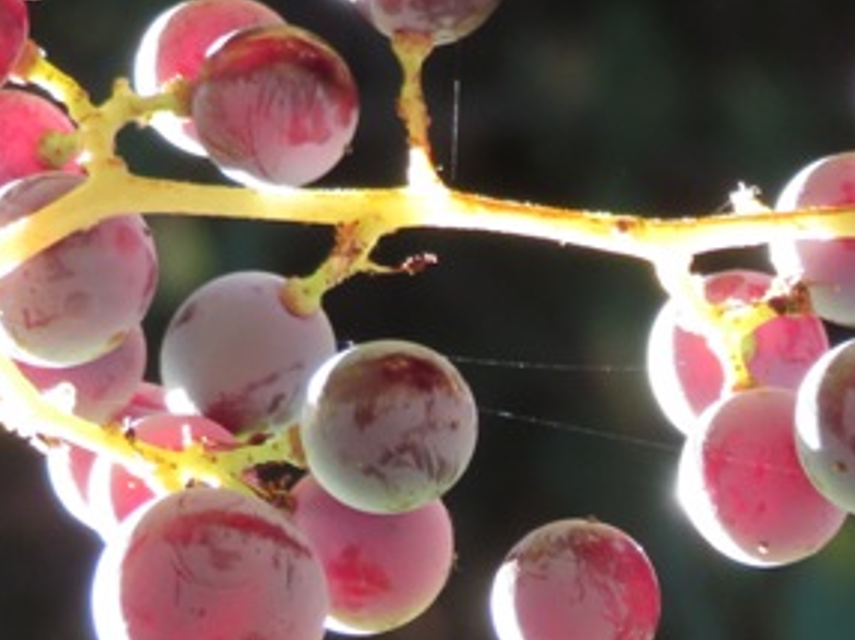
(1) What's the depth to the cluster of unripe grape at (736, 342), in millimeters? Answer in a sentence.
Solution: The cluster of unripe grape at (736, 342) is at a depth of 290 millimeters.
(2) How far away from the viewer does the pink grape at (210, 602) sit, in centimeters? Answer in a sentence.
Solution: In this image, the depth of the pink grape at (210, 602) is roughly 25.7 centimeters.
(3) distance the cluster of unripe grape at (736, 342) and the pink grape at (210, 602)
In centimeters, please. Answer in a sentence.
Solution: The cluster of unripe grape at (736, 342) and the pink grape at (210, 602) sit about 4.8 centimeters from each other.
